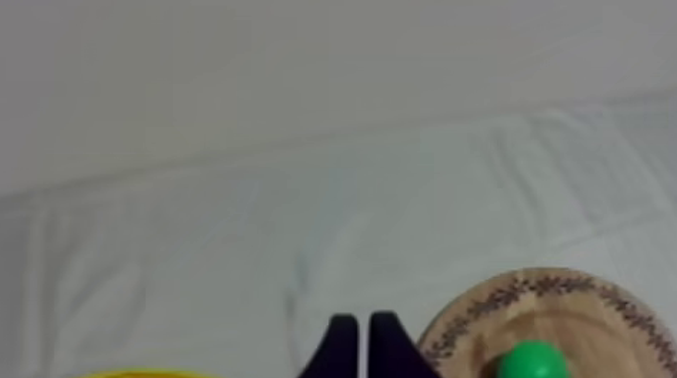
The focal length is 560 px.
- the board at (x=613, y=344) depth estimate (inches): 19.6
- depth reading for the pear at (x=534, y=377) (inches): 17.5
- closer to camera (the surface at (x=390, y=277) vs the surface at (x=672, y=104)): surface at (x=390, y=277)
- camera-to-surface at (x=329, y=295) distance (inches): 22.0
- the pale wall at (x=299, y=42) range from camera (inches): 23.2
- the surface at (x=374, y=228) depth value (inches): 24.1
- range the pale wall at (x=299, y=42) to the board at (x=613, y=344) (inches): 18.3
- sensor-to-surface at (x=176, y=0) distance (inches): 20.3
